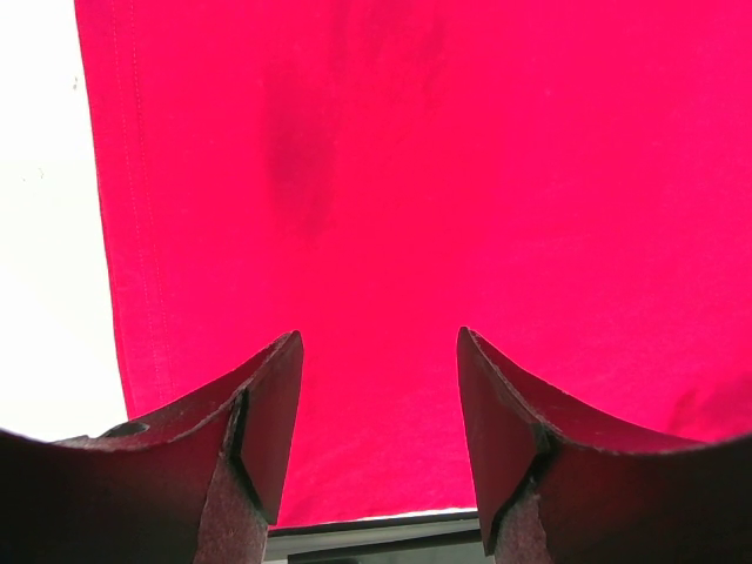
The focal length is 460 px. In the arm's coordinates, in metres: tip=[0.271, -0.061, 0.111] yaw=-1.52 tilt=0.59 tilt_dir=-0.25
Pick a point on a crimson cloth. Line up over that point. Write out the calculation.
Crimson cloth: pixel (374, 176)
Spot straight below the gripper: (341, 261)
Offset right in the image ≈ 0.018 m
Offset up in the image ≈ 0.043 m
Image right, in the arm's axes = (cos(yaw), sin(yaw)) = (cos(-1.52), sin(-1.52)) = (0.051, -0.999)
Image up, in the arm's axes = (-sin(yaw), cos(yaw)) = (0.999, 0.051)
Move = offset right × image right + offset up × image up = 0.018 × (0.051, -0.999) + 0.043 × (0.999, 0.051) = (0.044, -0.016) m
New position = tip + move = (0.271, -0.061) + (0.044, -0.016) = (0.315, -0.077) m
Distance to move = √(0.044² + (-0.016)²) = 0.047 m
Lined up before the move (within 0.02 m)? 0.047 ≥ 0.02, so no
